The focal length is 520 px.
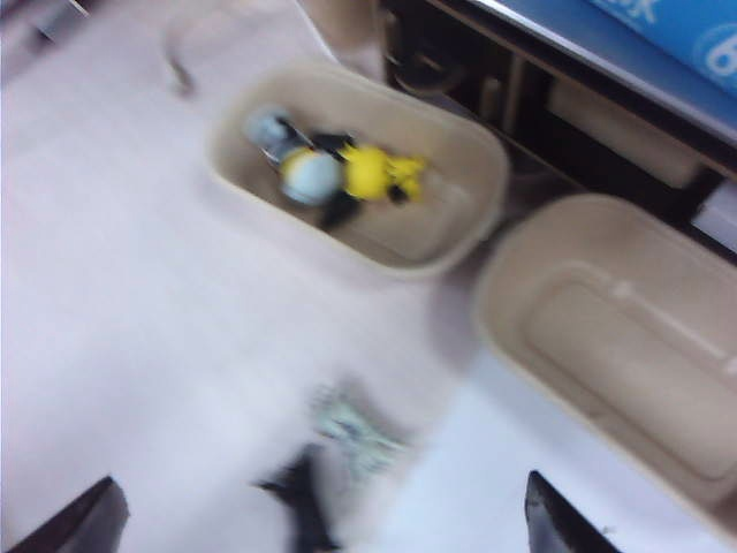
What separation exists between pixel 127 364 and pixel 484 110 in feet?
0.873

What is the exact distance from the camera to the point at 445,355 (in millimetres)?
307

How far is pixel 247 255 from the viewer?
350mm

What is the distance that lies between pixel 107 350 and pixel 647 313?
12.86 inches

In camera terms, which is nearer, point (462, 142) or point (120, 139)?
point (462, 142)

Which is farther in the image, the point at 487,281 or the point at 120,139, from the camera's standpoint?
the point at 120,139

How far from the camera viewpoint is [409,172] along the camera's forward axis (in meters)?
0.340

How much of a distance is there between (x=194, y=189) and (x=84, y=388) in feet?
0.492

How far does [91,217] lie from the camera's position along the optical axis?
1.238 ft

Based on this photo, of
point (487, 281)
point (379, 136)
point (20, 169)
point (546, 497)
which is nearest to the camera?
point (546, 497)

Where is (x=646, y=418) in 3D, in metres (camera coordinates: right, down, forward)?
(0.144, 0.076, 0.279)

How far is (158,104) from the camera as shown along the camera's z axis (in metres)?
0.418

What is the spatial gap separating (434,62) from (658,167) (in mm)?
135

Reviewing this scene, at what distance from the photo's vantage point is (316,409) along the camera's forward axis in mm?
301

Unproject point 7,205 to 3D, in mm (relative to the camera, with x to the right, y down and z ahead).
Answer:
(-273, -51, 390)

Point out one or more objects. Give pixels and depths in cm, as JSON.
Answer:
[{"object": "black doll", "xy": [302, 498], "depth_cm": 27.8}, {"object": "empty tray", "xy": [621, 346], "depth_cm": 29.6}]

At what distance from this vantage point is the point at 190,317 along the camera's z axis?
0.335 meters

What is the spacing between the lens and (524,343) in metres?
0.301
